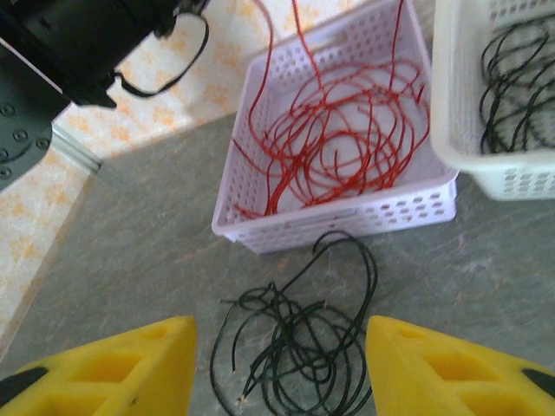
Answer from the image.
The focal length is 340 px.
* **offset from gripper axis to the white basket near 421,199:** right 5 inches; down 2 inches
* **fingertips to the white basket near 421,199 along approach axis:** 8 inches
